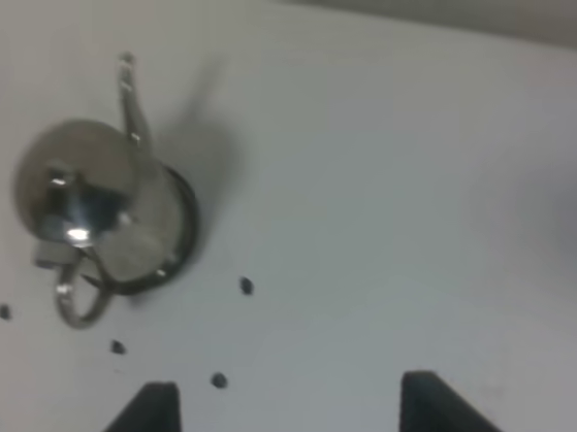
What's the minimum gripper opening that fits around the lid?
66 mm
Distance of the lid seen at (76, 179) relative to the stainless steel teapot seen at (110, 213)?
25 mm
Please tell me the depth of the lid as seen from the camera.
335 mm
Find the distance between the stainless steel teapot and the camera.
338 mm
